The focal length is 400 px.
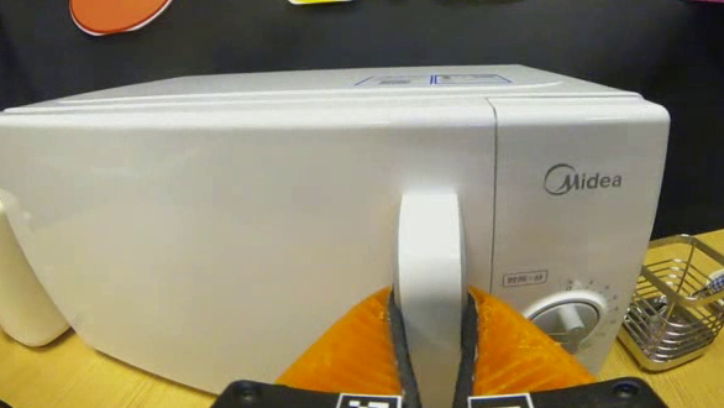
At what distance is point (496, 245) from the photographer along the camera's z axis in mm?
135

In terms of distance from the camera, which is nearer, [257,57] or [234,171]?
[234,171]

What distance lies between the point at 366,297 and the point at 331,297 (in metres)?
0.014

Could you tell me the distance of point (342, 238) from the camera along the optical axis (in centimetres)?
14.0

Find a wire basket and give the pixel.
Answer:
[672, 309]

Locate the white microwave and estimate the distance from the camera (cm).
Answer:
(328,215), 13.7 cm

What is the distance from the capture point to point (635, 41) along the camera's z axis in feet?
1.291

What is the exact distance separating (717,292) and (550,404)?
23.1 cm

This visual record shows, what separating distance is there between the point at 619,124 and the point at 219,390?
0.259 metres

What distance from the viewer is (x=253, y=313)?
0.540ft

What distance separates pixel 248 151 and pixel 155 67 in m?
0.493

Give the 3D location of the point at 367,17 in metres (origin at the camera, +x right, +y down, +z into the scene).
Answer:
(-0.001, -0.265, 0.451)

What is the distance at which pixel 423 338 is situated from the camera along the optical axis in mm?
125

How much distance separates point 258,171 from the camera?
0.439 ft

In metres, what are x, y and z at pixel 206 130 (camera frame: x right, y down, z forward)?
(-0.056, -0.026, 0.132)

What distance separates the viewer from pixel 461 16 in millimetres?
433

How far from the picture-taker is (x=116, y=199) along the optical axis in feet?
0.500

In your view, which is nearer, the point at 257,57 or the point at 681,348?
the point at 681,348

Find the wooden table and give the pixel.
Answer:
[80, 399]
